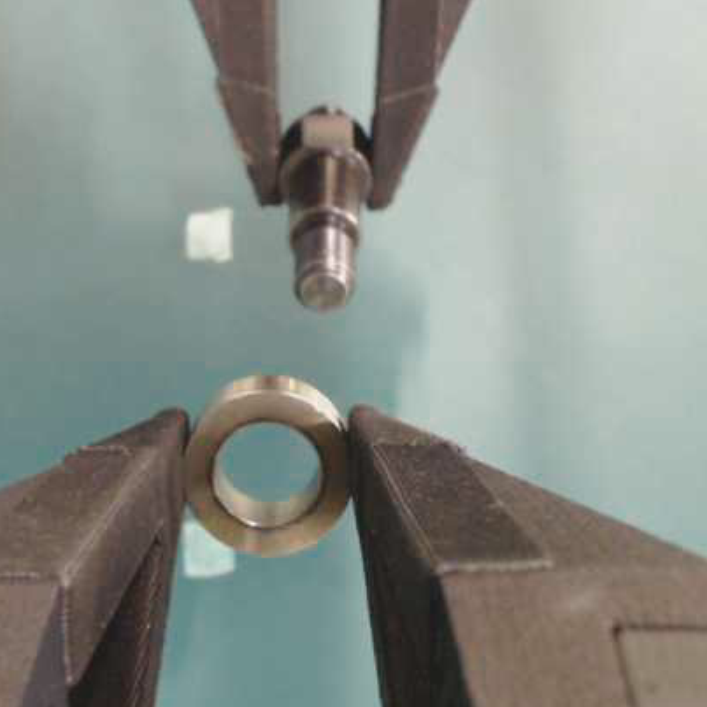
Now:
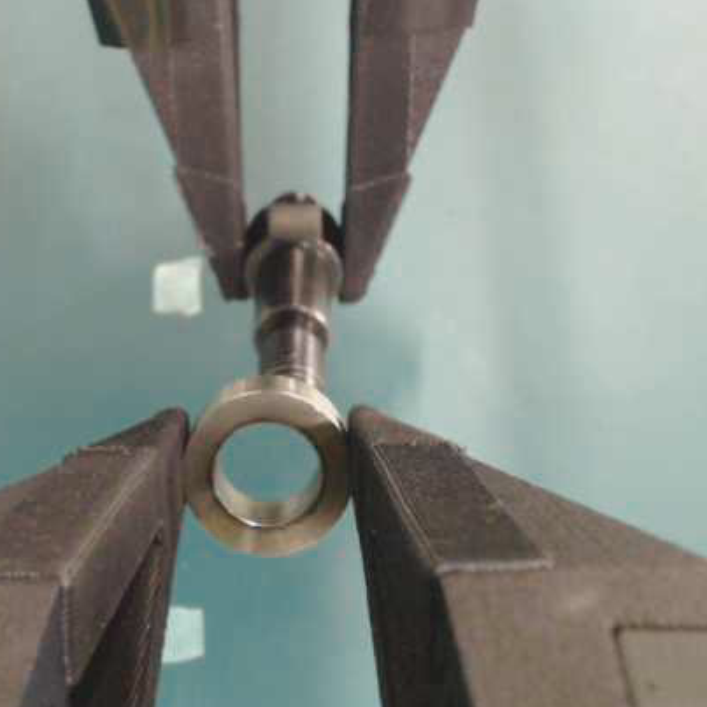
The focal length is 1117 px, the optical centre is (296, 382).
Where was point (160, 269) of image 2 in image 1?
[191, 219]
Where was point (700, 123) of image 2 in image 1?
[706, 90]
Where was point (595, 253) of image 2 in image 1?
[604, 210]
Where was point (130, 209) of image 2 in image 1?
[162, 163]
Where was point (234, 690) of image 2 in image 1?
[261, 608]
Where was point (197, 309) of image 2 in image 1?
[227, 256]
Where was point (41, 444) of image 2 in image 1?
[78, 380]
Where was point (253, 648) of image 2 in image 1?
[279, 570]
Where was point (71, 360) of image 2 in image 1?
[106, 302]
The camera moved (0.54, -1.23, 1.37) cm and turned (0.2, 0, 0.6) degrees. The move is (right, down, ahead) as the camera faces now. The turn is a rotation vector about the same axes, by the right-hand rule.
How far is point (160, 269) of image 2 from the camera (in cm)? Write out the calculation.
Match in image 1: (191, 219)
Lens distortion: small
Without the rotation = (191, 219) rotated by (-0.2, 0, -0.6) degrees = (189, 224)
Parallax in y = 224 − 269 = -45 px
Pixels from centre = 224 − 382 = -158 px
Depth = (focal length × move down − pixels from centre × move ahead) ÷ parallax = (1117 × (-1.23) − (-158) × 1.37) ÷ (-45) = (-1373.91 − (-216.46)) ÷ (-45) = -1157.45 ÷ (-45) = 25.7 cm
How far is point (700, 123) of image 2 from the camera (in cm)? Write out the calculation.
Match in image 1: (706, 90)
Lens distortion: small
Without the rotation = (706, 90) rotated by (-0.2, 0, -0.6) degrees = (703, 90)
Parallax in y = 90 − 123 = -33 px
Pixels from centre = 90 − 382 = -292 px
Depth = (focal length × move down − pixels from centre × move ahead) ÷ parallax = (1117 × (-1.23) − (-292) × 1.37) ÷ (-33) = (-1373.91 − (-400.04)) ÷ (-33) = -973.87 ÷ (-33) = 29.5 cm
